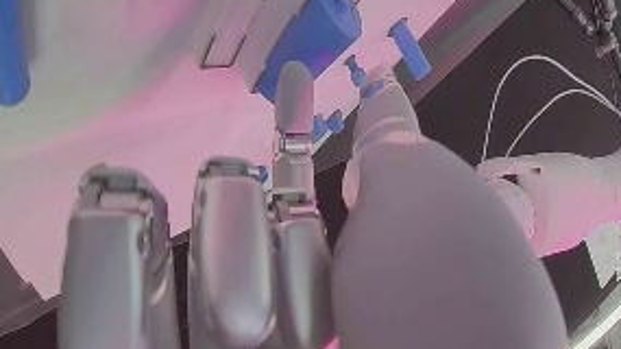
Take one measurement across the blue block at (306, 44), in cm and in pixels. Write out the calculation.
Actual size ≈ 2.5 cm
Edge pixels: (284, 28), (330, 62)
Size in pixels = sqrt((330 - 284)^2 + (62 - 28)^2) = 57 px
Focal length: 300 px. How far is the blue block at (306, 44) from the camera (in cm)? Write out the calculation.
Depth = focal length * actual size / size in pixels = 300 * 2.5 / 57 = 13.2 cm
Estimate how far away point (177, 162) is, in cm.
20.1
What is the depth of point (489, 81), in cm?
66.5
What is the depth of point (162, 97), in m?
0.137
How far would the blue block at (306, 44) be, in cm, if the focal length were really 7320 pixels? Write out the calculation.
Depth = focal length * actual size / size in pixels = 7320 * 2.5 / 57 = 321.1 cm
